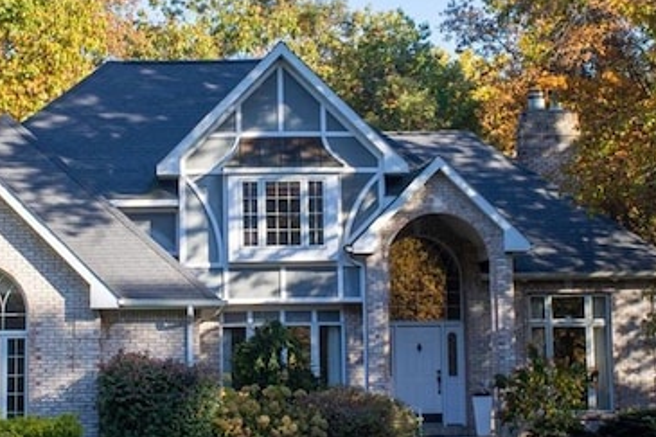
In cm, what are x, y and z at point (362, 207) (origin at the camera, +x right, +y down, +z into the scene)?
(71, -23, 2924)

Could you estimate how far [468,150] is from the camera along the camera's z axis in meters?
33.7

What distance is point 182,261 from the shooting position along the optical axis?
28.7m

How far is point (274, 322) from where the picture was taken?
26052mm

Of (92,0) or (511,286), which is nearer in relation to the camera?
(511,286)

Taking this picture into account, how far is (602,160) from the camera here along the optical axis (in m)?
25.2

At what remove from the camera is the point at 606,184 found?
24551 millimetres

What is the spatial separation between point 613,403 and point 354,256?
650 cm

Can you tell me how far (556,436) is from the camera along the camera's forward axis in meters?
26.1

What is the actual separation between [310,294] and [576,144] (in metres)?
7.71

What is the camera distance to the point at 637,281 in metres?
30.4

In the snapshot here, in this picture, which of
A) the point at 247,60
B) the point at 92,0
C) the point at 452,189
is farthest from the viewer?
the point at 92,0

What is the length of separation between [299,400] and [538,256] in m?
8.66

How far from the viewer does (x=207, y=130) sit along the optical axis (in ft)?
94.2

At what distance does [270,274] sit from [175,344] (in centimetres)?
539

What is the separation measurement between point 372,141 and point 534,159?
627 cm

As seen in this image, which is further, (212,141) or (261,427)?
(212,141)

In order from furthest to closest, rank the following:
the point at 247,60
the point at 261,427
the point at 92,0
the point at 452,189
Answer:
the point at 92,0, the point at 247,60, the point at 452,189, the point at 261,427

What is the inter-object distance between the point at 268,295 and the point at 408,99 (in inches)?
778

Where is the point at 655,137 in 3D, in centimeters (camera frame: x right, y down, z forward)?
(529, -131, 2297)

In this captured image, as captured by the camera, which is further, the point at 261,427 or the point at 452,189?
the point at 452,189

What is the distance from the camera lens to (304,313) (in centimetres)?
2927

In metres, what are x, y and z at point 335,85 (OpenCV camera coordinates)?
(0.26, -4.90, 51.54)
